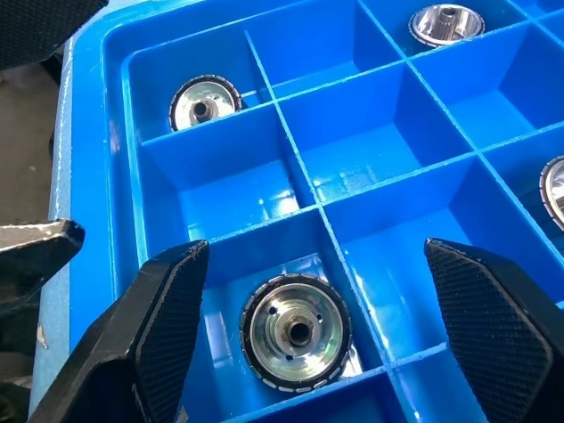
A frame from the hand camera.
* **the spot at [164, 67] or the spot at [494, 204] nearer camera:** the spot at [494, 204]
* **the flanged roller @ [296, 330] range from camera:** 111 millimetres
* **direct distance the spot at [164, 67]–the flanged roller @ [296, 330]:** 132 millimetres
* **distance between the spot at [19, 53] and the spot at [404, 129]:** 142 millimetres
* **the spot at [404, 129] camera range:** 159 millimetres
